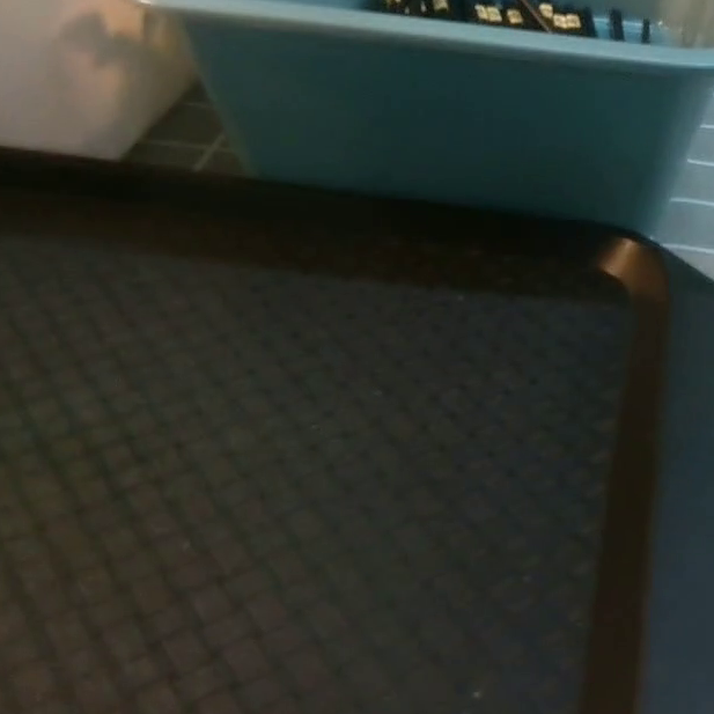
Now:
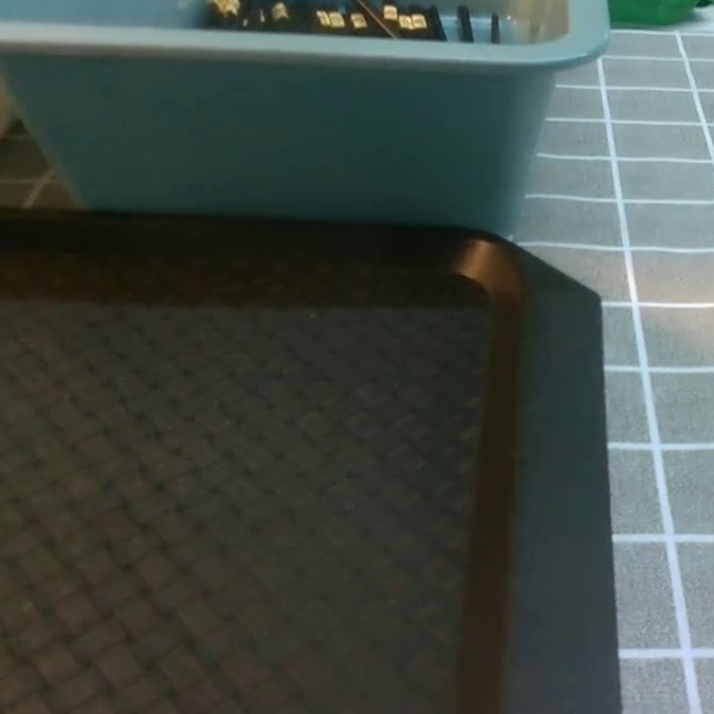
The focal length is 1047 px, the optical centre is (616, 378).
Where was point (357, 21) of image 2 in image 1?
[512, 17]
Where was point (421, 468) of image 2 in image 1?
[558, 454]
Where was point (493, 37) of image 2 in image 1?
[645, 41]
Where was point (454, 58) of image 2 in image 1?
[625, 56]
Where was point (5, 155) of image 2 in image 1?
[180, 120]
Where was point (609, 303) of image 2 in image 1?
out of view
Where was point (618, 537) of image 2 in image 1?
out of view
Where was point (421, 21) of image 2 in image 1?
[575, 21]
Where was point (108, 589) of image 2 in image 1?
[259, 538]
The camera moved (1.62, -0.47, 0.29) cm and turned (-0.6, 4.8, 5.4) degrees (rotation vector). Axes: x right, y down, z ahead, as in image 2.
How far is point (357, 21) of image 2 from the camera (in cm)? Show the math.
Same point in image 1: (512, 17)
Lens distortion: small
Corrected for the turn = (512, 17) rotated by (0.6, -4.8, -5.4) degrees = (387, 16)
Parallax in x = 387 - 357 = 30 px
Pixels from centre = 387 - 616 = -229 px
Depth = (focal length * move right - pixels from centre * move ahead) / parallax = (1047 * 1.62 - (-229) * 0.29) / 30 = (1696.14 - (-66.41)) / 30 = 1762.55 / 30 = 58.8 cm
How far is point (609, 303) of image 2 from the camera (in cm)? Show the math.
Same point in image 1: out of view, so can't triangulate
Depth: about 40.4 cm
